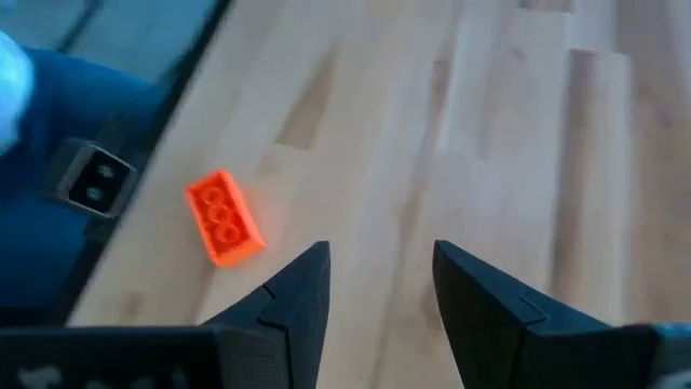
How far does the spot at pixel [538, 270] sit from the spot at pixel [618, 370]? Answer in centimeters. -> 20.4 cm
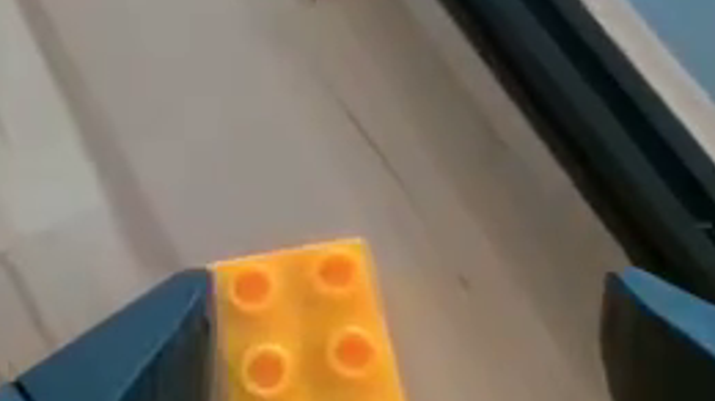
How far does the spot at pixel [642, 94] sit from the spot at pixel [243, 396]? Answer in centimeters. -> 11.3 cm
